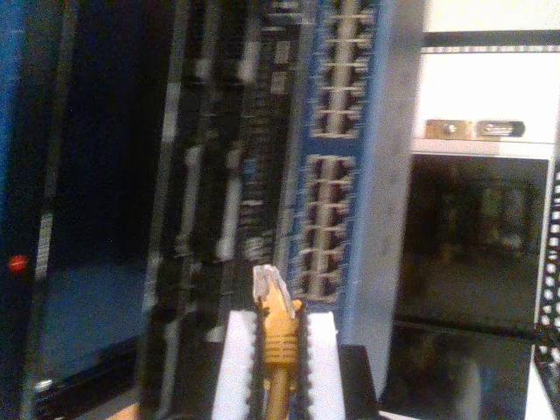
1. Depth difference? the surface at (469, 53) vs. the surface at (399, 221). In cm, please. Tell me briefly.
Roughly 27.9 centimetres farther from the camera.
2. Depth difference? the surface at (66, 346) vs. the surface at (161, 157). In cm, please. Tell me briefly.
Roughly 7.5 centimetres farther from the camera.
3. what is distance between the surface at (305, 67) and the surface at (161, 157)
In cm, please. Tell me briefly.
Around 11.9 centimetres.
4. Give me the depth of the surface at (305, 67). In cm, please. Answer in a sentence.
That's 34.4 centimetres.
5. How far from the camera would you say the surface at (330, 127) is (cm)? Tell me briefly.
34.6 centimetres.
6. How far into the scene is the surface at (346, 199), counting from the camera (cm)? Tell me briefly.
About 34.3 centimetres.
